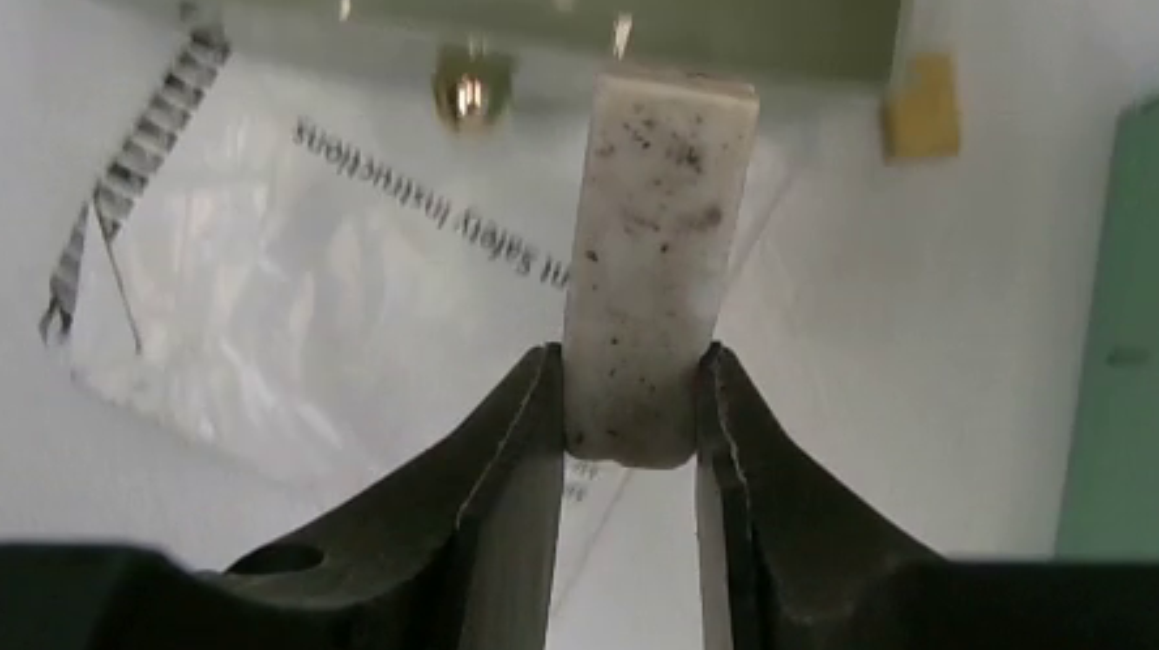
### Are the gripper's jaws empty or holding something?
Holding something

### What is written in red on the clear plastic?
The writing is dark, not red.

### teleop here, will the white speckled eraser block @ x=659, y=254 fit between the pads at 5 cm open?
yes

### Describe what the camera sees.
A dark two-jawed gripper reaches in from the bottom and holds a whitish rectangular block with dark marks on it. Behind it is a pale surface with a clear plastic bag or sheet carrying printed text, and a small yellowish piece to the right. Green objects are partly visible along the top and right edges.

